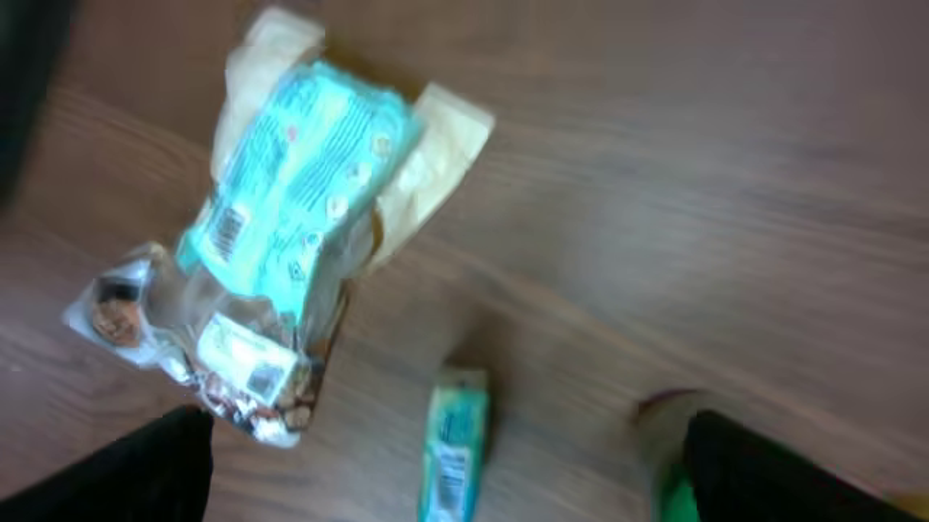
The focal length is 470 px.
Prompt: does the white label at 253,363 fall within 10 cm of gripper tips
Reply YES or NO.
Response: NO

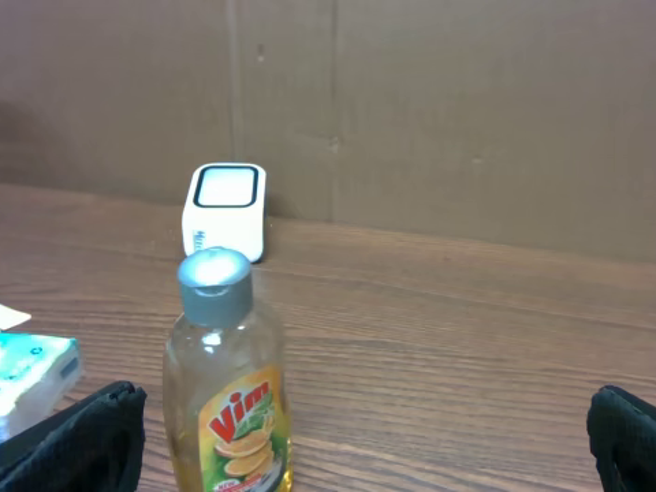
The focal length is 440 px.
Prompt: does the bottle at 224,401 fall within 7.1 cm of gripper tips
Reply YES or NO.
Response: NO

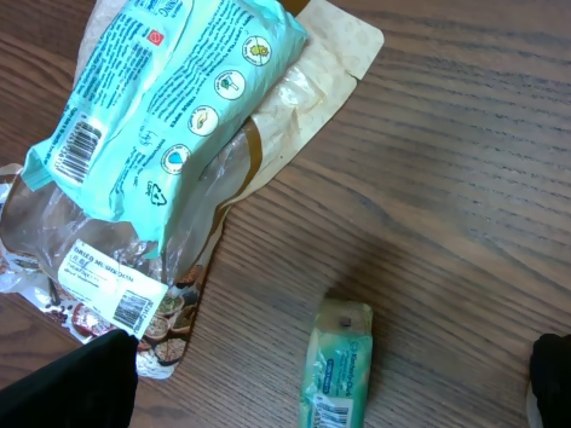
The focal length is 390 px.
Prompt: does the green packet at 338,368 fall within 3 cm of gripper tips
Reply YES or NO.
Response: NO

